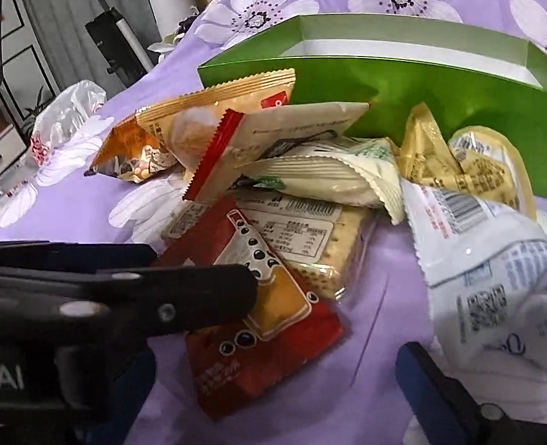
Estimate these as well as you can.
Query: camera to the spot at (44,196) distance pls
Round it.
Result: 27 centimetres.
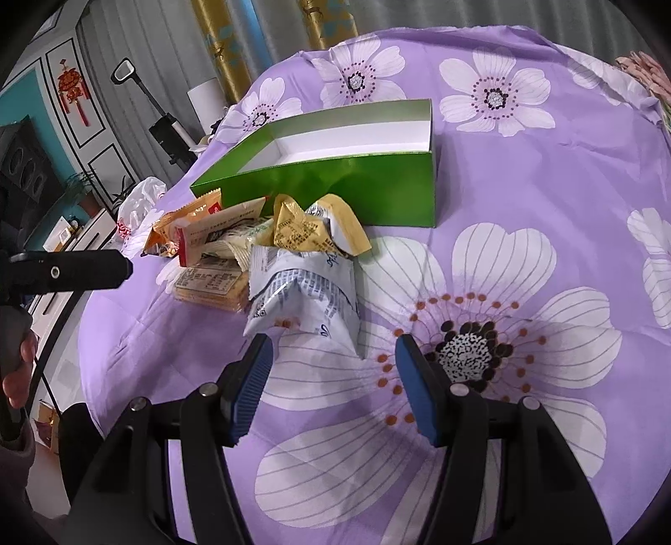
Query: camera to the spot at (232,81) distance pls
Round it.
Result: 92 centimetres.
